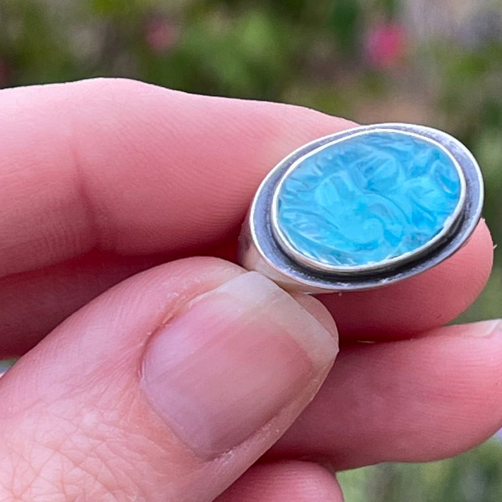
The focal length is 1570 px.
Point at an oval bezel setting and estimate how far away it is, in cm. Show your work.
Position in the image: (360, 276)
Edges: (239, 255), (482, 190)
Size in the image = sqrt((482 - 239)^2 + (255 - 190)^2) = 252 px
Physical size: about 1.9 cm
Depth = focal length * physical size / size in the image = 1570 * 1.9 / 252 = 11.8 cm
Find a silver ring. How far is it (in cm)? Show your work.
Position in the image: (363, 209)
Edges: (239, 245), (479, 173)
Size in the image = sqrt((479 - 239)^2 + (245 - 173)^2) = 251 px
Physical size: about 2.0 cm
Depth = focal length * physical size / size in the image = 1570 * 2.0 / 251 = 12.5 cm
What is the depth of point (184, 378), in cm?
12.0
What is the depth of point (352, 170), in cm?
12.7
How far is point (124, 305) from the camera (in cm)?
12.5
